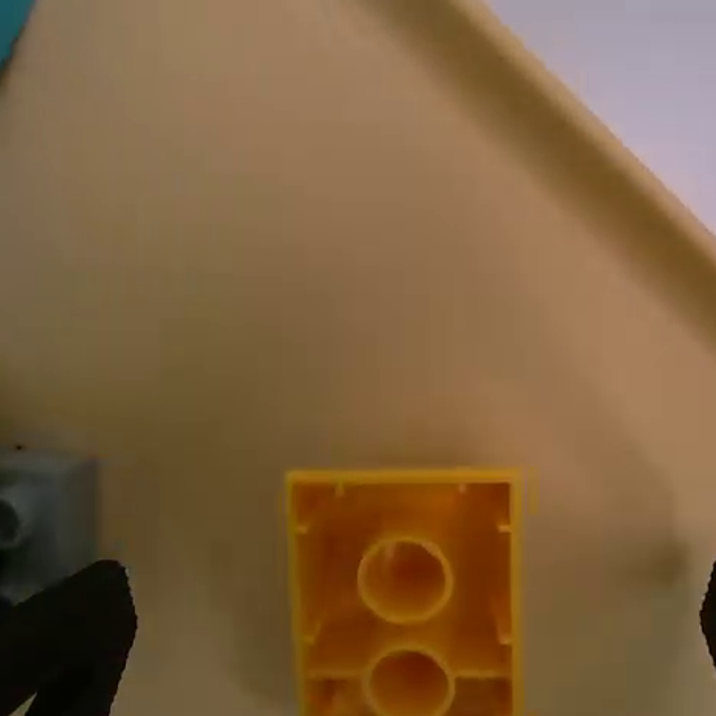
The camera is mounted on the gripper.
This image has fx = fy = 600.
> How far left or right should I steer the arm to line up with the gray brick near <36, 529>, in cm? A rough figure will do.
From here, 7 cm to the left.
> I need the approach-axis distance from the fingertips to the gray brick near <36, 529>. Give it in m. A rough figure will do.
Still 0.01 m.
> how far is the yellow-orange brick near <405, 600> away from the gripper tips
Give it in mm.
The gap is 5 mm.
